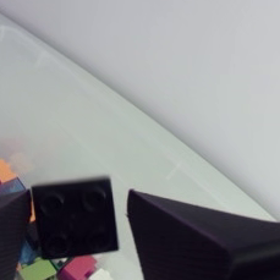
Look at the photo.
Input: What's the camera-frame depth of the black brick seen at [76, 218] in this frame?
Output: 0.119 metres
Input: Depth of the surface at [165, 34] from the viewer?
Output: 0.451 metres
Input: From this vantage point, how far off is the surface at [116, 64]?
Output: 0.528 metres
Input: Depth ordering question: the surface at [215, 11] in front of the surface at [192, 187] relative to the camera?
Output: nope
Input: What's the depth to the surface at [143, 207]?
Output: 0.105 metres
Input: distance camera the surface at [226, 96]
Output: 0.442 metres
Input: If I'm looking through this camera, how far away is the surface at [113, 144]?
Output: 0.206 metres
